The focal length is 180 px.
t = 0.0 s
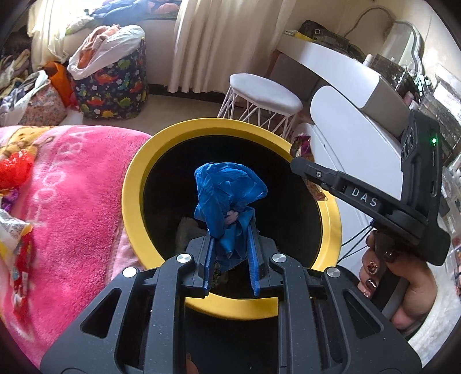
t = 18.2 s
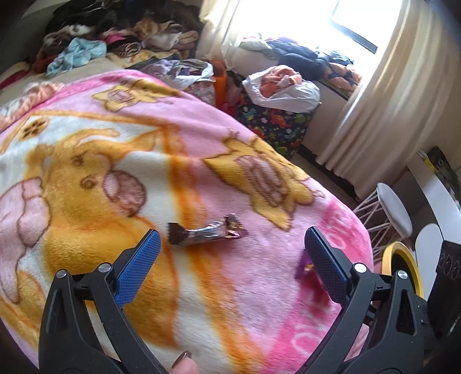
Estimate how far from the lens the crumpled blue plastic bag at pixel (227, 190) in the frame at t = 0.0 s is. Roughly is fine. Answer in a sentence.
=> The crumpled blue plastic bag at pixel (227, 190) in the frame at t = 0.0 s is at a depth of 106 millimetres.
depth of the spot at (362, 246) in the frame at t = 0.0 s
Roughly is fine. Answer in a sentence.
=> The estimated depth of the spot at (362, 246) in the frame at t = 0.0 s from the camera is 360 millimetres.
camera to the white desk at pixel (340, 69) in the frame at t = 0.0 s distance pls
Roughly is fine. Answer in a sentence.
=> The range from the camera to the white desk at pixel (340, 69) in the frame at t = 0.0 s is 456 millimetres.
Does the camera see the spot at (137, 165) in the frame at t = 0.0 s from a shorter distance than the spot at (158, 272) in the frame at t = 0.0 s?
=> no
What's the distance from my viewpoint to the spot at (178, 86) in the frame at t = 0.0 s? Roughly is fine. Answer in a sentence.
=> The z-distance from the camera to the spot at (178, 86) in the frame at t = 0.0 s is 1122 millimetres.
